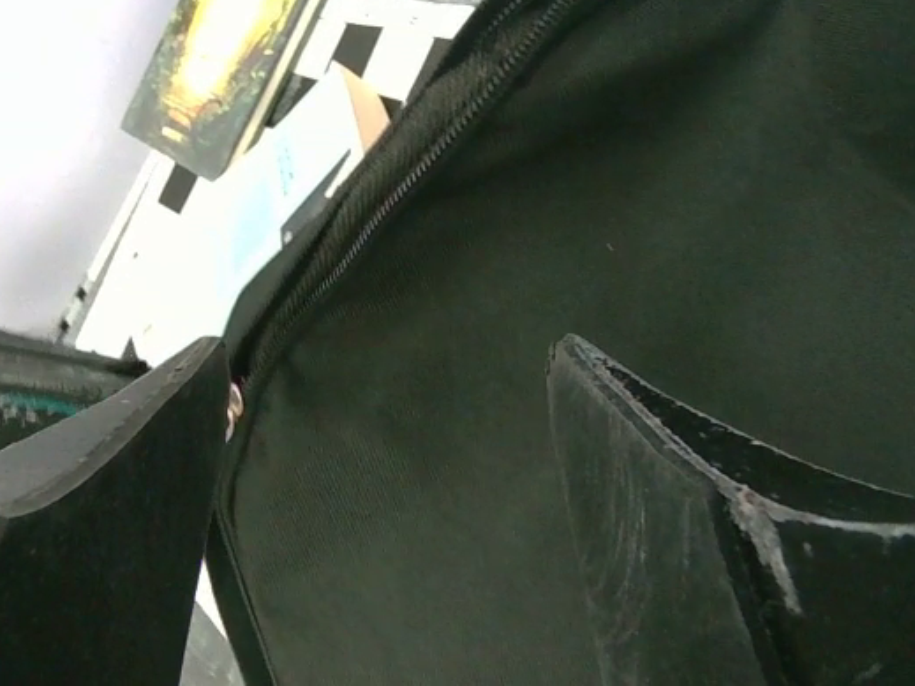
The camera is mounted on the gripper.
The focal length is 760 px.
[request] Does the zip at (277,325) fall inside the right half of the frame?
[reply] No.
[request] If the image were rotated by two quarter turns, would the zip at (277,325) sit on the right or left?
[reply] Right.
